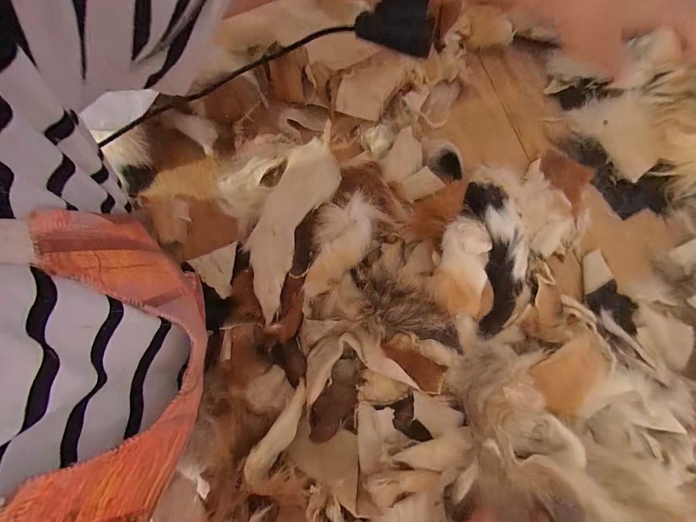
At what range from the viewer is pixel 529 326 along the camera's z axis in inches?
12.74

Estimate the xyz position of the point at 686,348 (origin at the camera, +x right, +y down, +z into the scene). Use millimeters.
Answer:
(438, 113, 404)

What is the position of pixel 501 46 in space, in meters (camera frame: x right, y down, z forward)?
(0.243, -0.340, 0.495)

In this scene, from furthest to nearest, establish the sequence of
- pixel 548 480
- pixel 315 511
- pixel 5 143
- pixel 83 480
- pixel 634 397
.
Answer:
pixel 634 397 → pixel 315 511 → pixel 548 480 → pixel 83 480 → pixel 5 143

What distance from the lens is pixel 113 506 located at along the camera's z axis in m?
0.213

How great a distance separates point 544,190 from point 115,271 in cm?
52.1

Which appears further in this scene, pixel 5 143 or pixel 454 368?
pixel 454 368

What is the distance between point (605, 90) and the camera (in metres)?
0.458

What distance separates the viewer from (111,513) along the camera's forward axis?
211 millimetres

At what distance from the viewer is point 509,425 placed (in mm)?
289

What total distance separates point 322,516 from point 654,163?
60.5 cm

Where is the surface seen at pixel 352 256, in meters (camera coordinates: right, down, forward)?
(0.006, -0.006, 0.375)

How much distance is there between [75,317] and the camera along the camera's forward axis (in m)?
0.199

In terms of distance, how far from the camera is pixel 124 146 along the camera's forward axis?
0.402 metres

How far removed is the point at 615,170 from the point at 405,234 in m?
0.351

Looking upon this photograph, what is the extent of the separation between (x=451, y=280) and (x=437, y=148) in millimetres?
217

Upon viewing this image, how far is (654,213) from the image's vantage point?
1.557 feet

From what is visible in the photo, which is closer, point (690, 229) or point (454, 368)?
point (454, 368)

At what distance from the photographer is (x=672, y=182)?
1.484 ft

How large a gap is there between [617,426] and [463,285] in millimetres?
235

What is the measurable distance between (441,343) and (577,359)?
0.417 ft

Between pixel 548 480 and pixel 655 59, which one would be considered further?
pixel 655 59

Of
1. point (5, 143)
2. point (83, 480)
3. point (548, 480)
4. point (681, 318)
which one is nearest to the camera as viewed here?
point (5, 143)
